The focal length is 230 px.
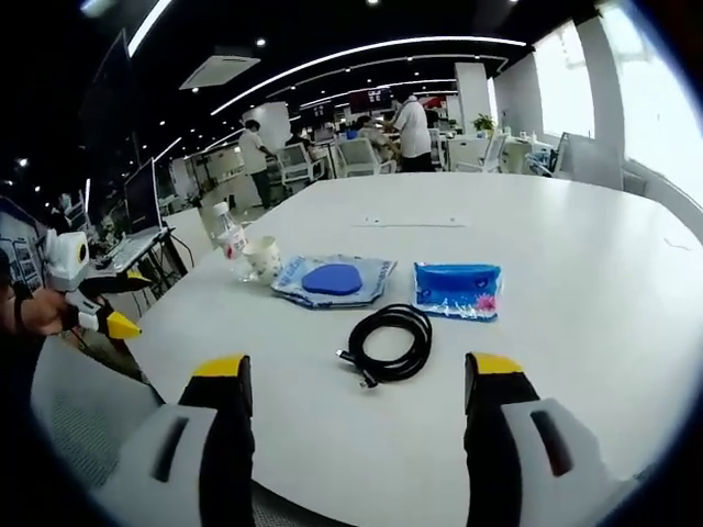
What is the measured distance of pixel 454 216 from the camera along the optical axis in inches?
22.22

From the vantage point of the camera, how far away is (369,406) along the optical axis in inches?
8.29

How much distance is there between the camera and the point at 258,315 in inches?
14.64

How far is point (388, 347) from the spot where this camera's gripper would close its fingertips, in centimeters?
16.1

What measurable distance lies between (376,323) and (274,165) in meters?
3.57

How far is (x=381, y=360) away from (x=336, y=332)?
0.09 meters

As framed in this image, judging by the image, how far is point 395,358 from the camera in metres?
0.26

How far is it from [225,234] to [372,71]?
6.05m

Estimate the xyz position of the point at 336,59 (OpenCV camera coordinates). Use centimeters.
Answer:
(-39.2, -421.4, 355.2)

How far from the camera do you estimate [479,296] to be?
30.1cm

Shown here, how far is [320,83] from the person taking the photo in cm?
453.6

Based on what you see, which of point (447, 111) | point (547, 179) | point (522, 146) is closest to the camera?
point (547, 179)

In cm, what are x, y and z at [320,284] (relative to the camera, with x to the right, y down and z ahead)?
(-6.0, 4.4, 39.7)

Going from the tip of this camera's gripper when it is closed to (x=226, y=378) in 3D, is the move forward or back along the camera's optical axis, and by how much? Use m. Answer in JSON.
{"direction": "back", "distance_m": 0.046}

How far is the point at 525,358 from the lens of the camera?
0.671ft

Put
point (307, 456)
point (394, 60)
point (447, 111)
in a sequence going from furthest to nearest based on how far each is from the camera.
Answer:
point (447, 111) > point (394, 60) > point (307, 456)

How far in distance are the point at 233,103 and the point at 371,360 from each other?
20.391ft

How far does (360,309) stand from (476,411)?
28.3 cm

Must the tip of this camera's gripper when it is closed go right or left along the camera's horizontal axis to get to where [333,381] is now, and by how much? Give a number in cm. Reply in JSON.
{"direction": "left", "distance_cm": 3.7}

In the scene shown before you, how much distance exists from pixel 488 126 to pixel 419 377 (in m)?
3.65

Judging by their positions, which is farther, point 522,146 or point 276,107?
point 276,107

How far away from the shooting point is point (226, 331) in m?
0.35

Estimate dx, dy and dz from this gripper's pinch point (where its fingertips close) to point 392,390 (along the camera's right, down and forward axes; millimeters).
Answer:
(30, 88, 96)

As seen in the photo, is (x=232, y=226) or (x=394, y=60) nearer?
(x=232, y=226)

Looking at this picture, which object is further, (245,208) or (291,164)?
(245,208)

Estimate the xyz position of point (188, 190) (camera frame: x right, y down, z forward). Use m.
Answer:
(-3.956, -1.634, 4.305)

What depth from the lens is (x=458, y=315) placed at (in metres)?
0.29
